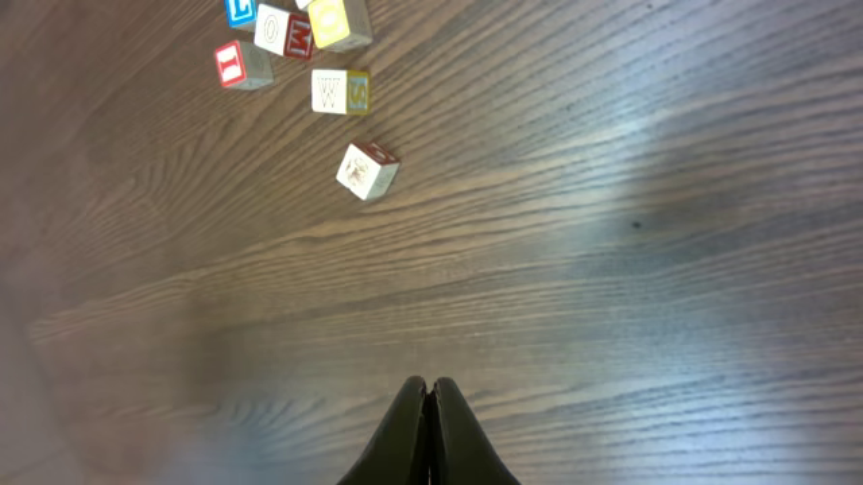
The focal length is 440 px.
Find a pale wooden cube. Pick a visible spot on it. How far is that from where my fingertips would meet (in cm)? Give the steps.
Where the fingertips would meet: at (426, 401), depth ≈ 9.5 cm
Pale wooden cube: at (370, 163), depth ≈ 30.7 cm
Ahead = object depth - fingertip depth = 30.7 - 9.5 = 21.2 cm
Right of the fingertips ≈ -4.0 cm
Down from the fingertips ≈ -8.9 cm
Total distance = √(ahead² + right² + down²) = √(21.2² + (-4.0)² + (-8.9)²) = 23.3 cm
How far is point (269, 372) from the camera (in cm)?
46.1
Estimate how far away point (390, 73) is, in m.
0.32
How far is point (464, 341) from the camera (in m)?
0.34
